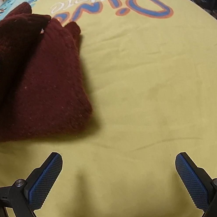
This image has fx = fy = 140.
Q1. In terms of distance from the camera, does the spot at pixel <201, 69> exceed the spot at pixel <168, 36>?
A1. no

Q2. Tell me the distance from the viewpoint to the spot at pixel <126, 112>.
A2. I'd say 16.7 centimeters.

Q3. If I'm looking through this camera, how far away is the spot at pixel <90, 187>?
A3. Close to 13.4 centimeters.

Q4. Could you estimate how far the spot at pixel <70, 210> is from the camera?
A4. I'd estimate 12.3 centimeters.

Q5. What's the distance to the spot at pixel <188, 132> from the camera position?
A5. Roughly 14.5 centimeters.

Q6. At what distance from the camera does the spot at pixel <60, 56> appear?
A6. It's 16.9 centimeters away.

